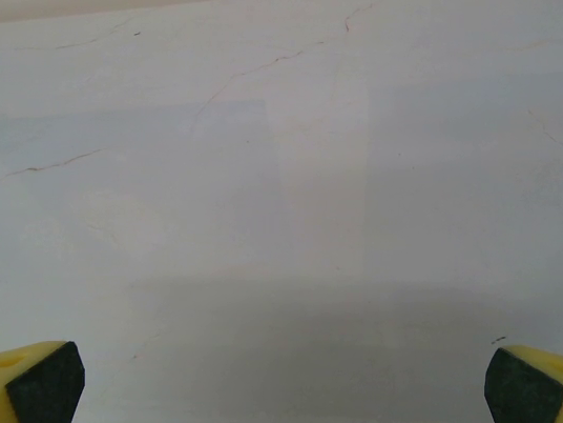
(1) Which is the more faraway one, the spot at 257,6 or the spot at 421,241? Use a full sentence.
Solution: Depth comparison of the spot at 257,6 and the spot at 421,241: the farther is the spot at 257,6.
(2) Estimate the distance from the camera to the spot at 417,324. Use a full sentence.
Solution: In camera coordinates, the spot at 417,324 has a depth of 16.9 cm.
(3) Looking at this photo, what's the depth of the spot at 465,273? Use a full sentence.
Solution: The camera sees the spot at 465,273 at a depth of 18.0 cm.
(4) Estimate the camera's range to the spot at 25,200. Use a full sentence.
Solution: The camera is separated from the spot at 25,200 by 24.9 cm.
